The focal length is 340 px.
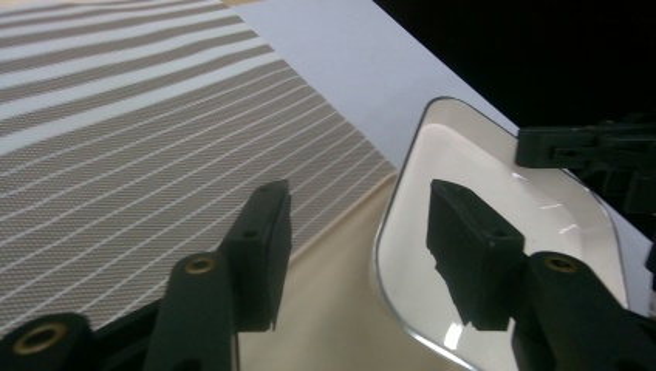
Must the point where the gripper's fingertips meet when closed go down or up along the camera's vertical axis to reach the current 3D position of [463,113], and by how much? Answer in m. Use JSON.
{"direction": "up", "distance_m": 0.054}

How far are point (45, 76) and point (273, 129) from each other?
15.6 centimetres

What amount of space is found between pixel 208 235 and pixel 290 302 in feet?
0.213

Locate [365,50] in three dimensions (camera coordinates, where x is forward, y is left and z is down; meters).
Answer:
(0.385, -0.043, -0.156)

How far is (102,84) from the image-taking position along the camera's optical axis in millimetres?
237

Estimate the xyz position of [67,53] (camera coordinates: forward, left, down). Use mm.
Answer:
(240, 189, -96)

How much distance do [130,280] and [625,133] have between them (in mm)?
310

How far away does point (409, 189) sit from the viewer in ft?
0.628

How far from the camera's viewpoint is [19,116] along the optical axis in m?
0.203

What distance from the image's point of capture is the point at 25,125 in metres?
0.202

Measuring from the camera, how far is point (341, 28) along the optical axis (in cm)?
39.2

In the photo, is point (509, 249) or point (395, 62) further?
point (395, 62)

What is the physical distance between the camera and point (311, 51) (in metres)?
0.348

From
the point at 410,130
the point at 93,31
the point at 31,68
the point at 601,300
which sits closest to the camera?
the point at 601,300

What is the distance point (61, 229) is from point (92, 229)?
0.014 metres

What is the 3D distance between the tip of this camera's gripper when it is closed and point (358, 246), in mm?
132

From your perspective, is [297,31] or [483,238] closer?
[483,238]

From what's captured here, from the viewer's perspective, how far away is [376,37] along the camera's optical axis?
0.409m

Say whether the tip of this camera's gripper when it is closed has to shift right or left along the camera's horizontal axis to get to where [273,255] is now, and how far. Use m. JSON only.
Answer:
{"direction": "left", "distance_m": 0.022}

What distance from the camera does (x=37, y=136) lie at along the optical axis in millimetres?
201

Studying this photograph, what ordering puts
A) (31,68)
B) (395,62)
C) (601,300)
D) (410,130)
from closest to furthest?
1. (601,300)
2. (31,68)
3. (410,130)
4. (395,62)

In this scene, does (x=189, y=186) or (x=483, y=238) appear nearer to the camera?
(x=483, y=238)

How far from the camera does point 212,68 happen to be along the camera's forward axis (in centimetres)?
28.4

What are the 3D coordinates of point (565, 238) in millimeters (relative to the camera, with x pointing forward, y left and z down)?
(236, -168, 38)

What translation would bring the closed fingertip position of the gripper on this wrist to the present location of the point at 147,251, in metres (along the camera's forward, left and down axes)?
(0.077, 0.112, 0.030)

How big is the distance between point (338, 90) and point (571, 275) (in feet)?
0.952

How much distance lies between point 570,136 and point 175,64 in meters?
0.291
